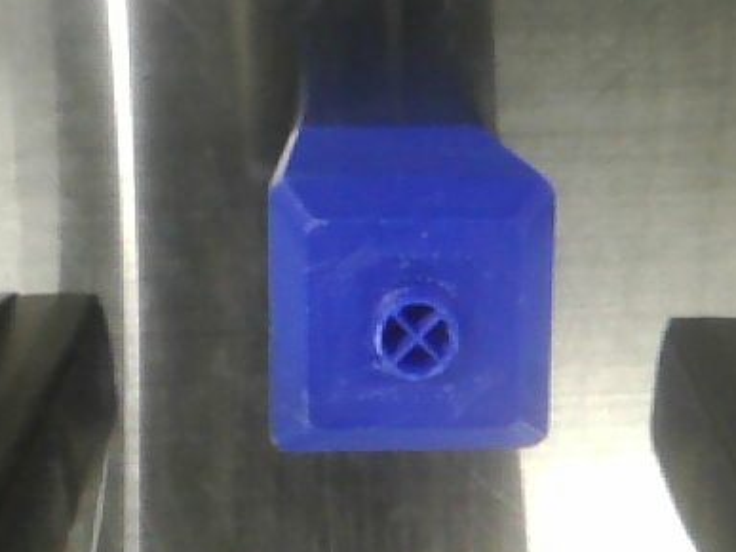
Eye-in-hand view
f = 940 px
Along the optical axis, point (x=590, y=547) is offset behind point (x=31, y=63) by 4 cm.
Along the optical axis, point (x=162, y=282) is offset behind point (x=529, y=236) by 6 cm.
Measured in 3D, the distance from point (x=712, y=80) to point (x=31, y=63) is 15 cm.
